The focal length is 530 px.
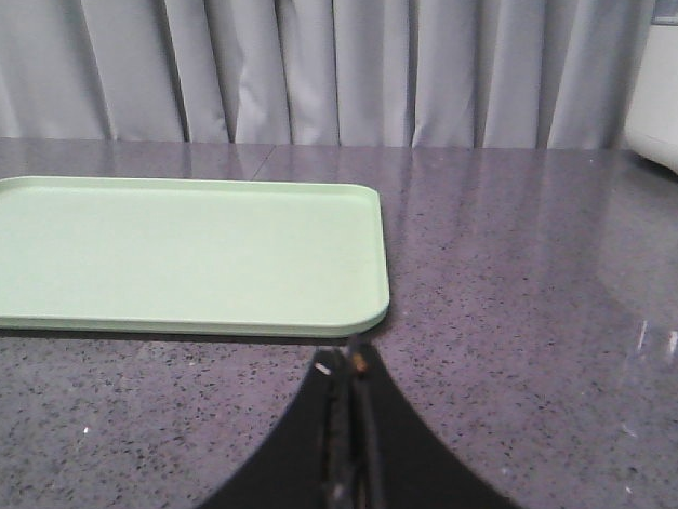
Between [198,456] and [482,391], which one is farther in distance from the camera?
[482,391]

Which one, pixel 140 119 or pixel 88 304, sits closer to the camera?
pixel 88 304

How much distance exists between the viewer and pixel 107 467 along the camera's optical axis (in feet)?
0.71

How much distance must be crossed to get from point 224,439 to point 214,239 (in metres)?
0.22

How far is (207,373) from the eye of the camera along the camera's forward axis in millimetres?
273

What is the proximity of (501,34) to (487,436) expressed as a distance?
575 mm

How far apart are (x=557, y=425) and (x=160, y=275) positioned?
0.851 ft

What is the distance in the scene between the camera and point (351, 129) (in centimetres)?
73.4

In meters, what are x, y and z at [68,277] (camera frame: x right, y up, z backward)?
(-0.181, -0.015, -0.359)

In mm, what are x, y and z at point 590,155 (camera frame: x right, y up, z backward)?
(331, 131, -705)

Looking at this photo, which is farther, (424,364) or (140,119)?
(140,119)

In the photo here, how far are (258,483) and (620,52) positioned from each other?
2.531ft

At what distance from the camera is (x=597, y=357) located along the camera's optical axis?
0.29m

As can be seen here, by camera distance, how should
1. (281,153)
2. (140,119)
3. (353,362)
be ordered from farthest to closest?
1. (140,119)
2. (281,153)
3. (353,362)

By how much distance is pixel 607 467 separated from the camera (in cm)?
22.0

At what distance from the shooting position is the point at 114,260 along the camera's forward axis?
0.38 meters

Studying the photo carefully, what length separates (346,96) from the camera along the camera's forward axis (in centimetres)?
71.4

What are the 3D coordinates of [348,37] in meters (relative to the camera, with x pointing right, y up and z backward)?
(0.012, 0.276, -0.673)

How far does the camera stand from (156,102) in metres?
0.73

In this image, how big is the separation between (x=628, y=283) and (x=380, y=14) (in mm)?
467

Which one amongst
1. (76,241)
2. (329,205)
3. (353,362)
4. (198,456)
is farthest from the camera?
(329,205)

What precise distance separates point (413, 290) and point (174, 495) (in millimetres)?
200

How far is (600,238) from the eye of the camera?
44.2cm
